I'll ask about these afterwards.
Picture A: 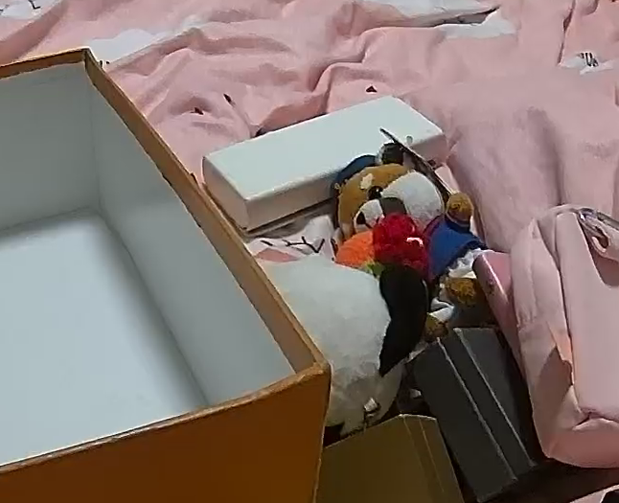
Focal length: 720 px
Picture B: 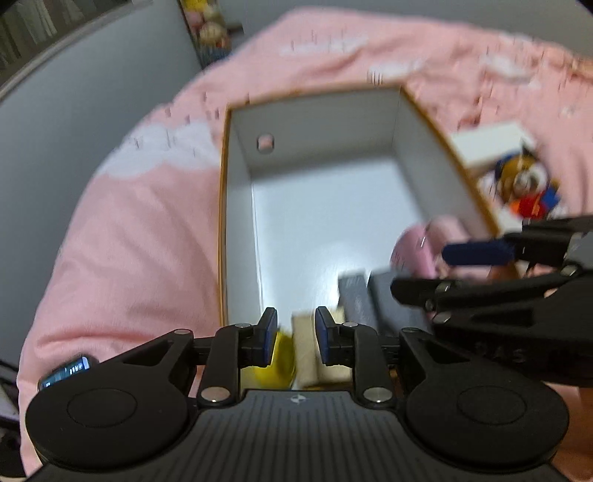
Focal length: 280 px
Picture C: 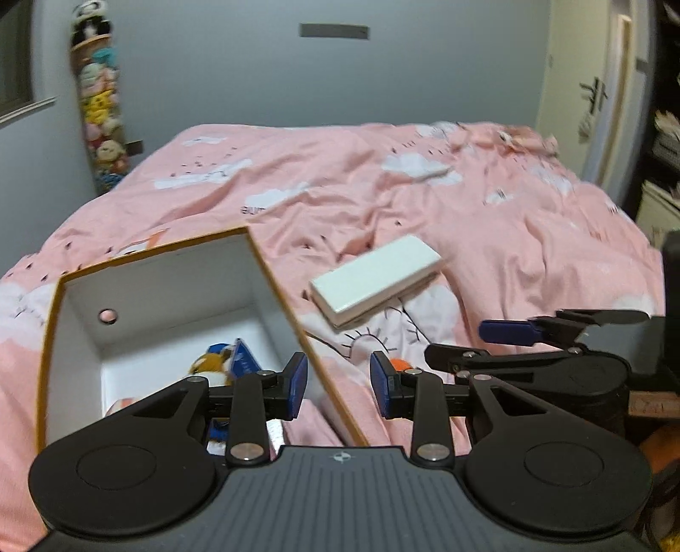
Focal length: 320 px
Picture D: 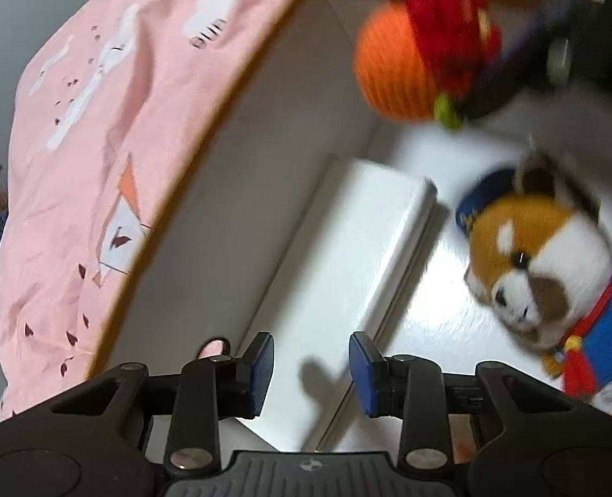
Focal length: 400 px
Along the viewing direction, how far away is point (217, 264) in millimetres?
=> 166 mm
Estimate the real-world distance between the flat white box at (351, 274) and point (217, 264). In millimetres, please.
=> 62 mm
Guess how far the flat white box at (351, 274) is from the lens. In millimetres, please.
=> 185 mm
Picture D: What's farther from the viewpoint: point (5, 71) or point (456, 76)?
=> Point (5, 71)
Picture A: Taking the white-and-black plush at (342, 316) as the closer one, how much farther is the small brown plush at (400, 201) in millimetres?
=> 80 mm
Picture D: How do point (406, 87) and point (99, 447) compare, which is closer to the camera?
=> Point (99, 447)
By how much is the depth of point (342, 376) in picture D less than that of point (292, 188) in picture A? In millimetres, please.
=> 274 mm
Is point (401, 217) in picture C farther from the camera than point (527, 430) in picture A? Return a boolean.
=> True
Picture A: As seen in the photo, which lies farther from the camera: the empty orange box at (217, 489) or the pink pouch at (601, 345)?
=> The pink pouch
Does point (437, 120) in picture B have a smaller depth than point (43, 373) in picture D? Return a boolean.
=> False
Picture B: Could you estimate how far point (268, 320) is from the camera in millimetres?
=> 126 mm
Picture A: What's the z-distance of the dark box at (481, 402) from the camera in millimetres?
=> 315 mm
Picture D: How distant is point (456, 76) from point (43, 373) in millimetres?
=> 371 mm
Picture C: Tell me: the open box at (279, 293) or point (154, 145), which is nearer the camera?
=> The open box at (279, 293)
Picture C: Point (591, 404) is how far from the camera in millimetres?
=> 91 mm
